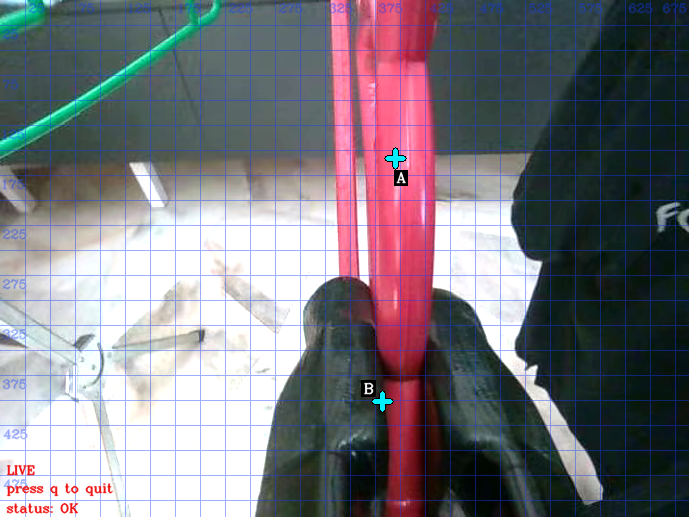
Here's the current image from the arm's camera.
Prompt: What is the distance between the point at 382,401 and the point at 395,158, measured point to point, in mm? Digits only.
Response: 35

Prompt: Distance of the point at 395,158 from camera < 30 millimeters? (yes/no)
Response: No

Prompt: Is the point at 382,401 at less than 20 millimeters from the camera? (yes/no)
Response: No

